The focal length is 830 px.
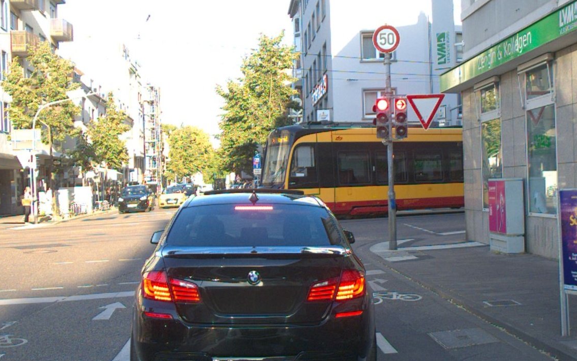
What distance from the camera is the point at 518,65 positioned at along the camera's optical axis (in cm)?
1507

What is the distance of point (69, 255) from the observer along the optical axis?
18.4 m

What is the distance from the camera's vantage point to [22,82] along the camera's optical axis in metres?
53.0

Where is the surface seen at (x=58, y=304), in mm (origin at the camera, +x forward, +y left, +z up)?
(11042, 3080, -1579)

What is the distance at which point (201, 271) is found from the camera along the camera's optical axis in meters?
5.66

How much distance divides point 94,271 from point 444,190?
66.9 ft

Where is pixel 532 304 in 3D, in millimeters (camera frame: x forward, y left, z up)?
(9261, -2710, -1316)

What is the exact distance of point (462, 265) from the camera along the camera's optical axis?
13.8 metres

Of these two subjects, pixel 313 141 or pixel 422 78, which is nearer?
pixel 313 141

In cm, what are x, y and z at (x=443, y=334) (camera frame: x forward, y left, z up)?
(833, -155, -146)

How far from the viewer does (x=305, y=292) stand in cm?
567

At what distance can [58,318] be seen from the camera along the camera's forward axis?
9.88 metres

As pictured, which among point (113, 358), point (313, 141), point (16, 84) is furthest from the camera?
point (16, 84)

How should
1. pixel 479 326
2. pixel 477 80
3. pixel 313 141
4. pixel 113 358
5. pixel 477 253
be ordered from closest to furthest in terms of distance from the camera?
pixel 113 358, pixel 479 326, pixel 477 253, pixel 477 80, pixel 313 141

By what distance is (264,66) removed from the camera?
50.1 meters

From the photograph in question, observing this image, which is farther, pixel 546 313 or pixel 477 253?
pixel 477 253

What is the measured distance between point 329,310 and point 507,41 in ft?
33.7

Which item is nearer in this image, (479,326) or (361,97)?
(479,326)

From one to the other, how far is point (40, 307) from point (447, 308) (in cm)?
518

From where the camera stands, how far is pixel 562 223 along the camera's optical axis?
7386mm

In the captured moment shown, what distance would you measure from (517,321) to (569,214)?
133cm

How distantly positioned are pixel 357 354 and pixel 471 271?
7.67 metres

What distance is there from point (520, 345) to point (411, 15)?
136ft
